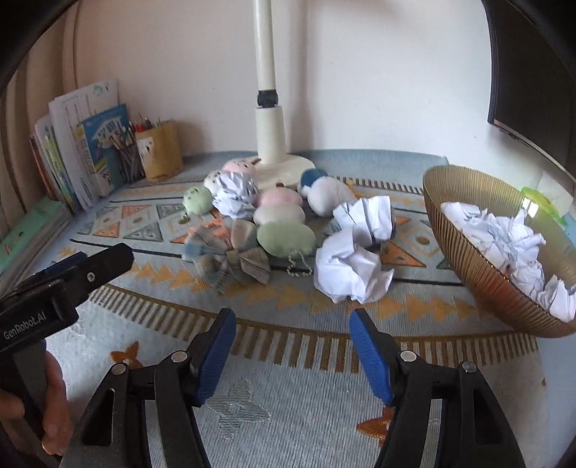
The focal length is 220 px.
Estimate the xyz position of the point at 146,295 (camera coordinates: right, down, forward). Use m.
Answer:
(-0.141, 0.040, 0.182)

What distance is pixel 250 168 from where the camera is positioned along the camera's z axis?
0.286m

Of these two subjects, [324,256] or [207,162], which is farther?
[207,162]

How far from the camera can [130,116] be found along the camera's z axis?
1.255 feet

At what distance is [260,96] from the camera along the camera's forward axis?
287 millimetres

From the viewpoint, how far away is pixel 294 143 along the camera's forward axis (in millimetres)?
400

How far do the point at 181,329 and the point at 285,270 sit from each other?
105 mm

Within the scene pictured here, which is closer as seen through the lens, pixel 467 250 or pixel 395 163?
pixel 467 250

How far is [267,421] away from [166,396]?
3.37 inches

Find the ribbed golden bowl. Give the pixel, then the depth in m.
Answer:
[479,281], 0.115 m

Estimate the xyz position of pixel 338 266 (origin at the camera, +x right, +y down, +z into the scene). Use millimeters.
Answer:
(33, 8, 148)

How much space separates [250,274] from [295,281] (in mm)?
39

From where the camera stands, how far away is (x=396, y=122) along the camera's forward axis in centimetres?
32.6

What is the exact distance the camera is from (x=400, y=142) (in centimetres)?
34.9

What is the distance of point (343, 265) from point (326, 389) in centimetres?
8.4

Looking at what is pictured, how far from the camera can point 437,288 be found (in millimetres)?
175

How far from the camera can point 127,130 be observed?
369 mm
